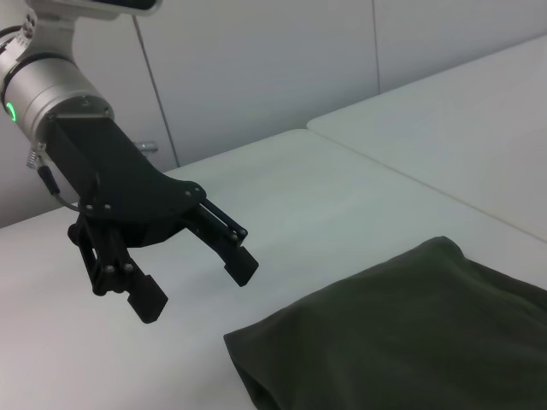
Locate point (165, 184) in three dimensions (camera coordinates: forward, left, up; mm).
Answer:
(325, 71, 14)

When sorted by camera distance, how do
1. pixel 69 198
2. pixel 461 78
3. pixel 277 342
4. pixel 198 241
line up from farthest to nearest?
pixel 461 78
pixel 69 198
pixel 198 241
pixel 277 342

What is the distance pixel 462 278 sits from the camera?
44.2 cm

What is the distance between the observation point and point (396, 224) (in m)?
0.54

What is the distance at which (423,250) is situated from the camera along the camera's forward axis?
0.49 meters

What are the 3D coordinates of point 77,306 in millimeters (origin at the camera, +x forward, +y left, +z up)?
(511, 197, -98)

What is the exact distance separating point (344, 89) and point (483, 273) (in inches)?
21.00

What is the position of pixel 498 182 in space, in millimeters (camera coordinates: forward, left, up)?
(575, -242, 27)

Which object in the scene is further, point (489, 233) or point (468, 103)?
point (468, 103)

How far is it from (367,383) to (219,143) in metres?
0.56

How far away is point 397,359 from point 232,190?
36.0cm

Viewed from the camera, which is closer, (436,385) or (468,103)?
(436,385)

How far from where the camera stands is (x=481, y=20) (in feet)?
3.12

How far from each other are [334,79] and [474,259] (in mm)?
505

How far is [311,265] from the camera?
1.641 feet

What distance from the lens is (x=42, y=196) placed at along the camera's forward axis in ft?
2.53

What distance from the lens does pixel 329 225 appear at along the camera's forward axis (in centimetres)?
55.8

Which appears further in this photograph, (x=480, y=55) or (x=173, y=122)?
(x=480, y=55)

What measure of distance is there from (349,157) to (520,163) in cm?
20.9

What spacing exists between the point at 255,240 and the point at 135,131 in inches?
13.06

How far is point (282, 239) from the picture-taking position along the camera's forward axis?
551 millimetres

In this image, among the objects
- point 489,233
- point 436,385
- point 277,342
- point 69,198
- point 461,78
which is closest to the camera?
point 436,385

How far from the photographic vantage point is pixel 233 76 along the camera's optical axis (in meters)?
0.81
